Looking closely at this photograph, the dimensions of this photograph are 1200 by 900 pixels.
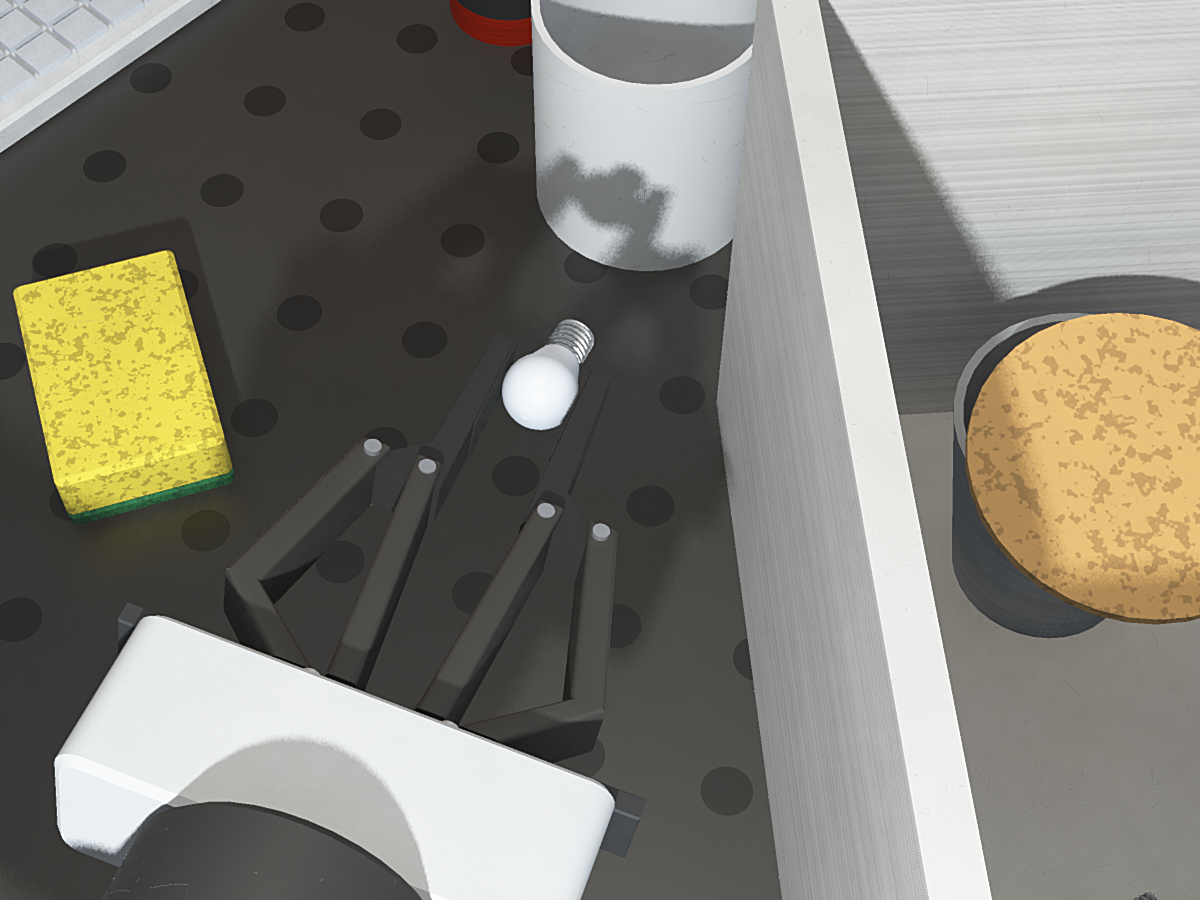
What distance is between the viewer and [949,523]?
688 millimetres

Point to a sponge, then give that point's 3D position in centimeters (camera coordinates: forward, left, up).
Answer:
(121,387), at (68.7, 16.8, 2.2)

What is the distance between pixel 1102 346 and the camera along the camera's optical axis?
1.999ft

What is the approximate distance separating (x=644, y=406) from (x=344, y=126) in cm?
18.2

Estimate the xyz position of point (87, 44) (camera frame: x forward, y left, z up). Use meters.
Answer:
(0.797, 0.209, 0.165)

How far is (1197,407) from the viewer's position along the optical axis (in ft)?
1.968

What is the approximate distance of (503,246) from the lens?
759mm

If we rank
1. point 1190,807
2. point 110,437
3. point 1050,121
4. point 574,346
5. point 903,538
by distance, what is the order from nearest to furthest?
1. point 903,538
2. point 574,346
3. point 1050,121
4. point 1190,807
5. point 110,437

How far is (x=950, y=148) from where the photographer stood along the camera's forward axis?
0.593 metres

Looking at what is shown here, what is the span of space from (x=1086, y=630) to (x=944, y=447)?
0.085 m

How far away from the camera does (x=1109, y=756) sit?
25.19 inches

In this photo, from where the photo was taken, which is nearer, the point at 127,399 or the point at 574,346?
the point at 574,346

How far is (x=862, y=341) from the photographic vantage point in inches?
18.19

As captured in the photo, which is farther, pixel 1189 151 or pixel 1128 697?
pixel 1128 697

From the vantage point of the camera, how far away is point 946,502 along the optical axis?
27.28 inches

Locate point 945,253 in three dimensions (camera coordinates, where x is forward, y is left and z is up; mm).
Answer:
(636, -112, 64)

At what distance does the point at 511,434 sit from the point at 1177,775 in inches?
10.15

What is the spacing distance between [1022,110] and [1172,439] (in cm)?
11.0
